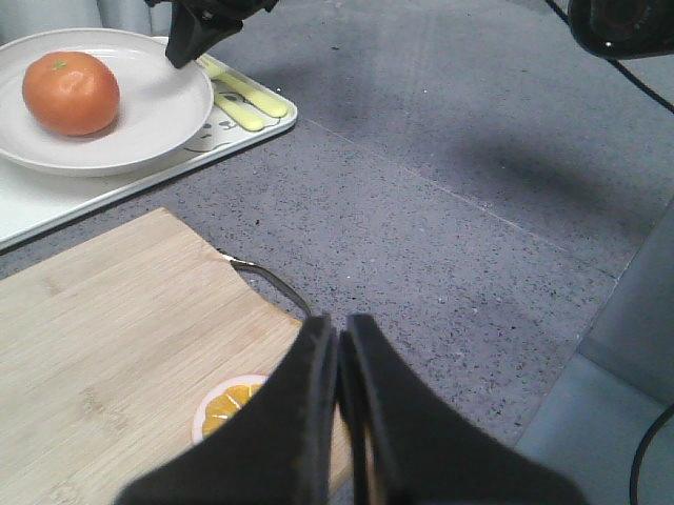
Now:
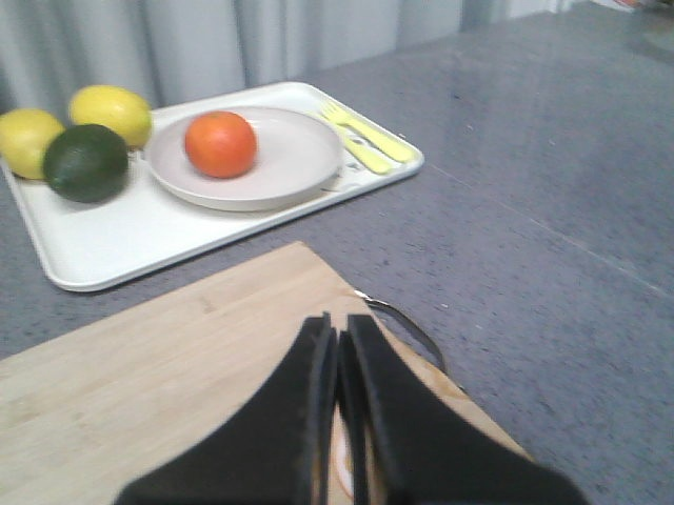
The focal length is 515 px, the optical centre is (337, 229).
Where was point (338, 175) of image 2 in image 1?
[208, 134]
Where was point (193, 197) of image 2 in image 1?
[36, 167]
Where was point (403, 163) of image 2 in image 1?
[278, 118]
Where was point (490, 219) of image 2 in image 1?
[363, 170]
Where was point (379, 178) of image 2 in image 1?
[252, 135]
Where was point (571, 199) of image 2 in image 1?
[441, 146]
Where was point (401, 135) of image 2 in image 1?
[276, 89]
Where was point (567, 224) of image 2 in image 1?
[436, 171]
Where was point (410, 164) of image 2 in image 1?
[284, 119]
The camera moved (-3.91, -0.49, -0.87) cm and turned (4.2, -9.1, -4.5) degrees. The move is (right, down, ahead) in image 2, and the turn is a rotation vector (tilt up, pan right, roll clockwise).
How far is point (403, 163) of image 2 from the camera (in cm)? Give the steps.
Match in image 1: (278, 118)
Lens distortion: small
With the camera's turn undone = (278, 118) rotated by (-4.2, 9.1, 4.5) degrees = (368, 156)
Shift in x = 368 - 403 = -35 px
Pixels from centre = 368 - 337 = 31 px
Depth = (focal length · move right - pixels from centre · move ahead) / shift = (515 · (-3.91) - 31 · (-0.87)) / (-35) = (-2013.65 - (-26.97)) / (-35) = -1986.68 / (-35) = 56.8 cm
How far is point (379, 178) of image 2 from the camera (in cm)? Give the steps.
Match in image 1: (252, 135)
Lens distortion: small
With the camera's turn undone = (252, 135) rotated by (-4.2, 9.1, 4.5) degrees = (341, 171)
Shift in x = 341 - 379 = -38 px
Pixels from centre = 341 - 337 = 4 px
Depth = (focal length · move right - pixels from centre · move ahead) / shift = (515 · (-3.91) - 4 · (-0.87)) / (-38) = (-2013.65 - (-3.48)) / (-38) = -2010.17 / (-38) = 52.9 cm
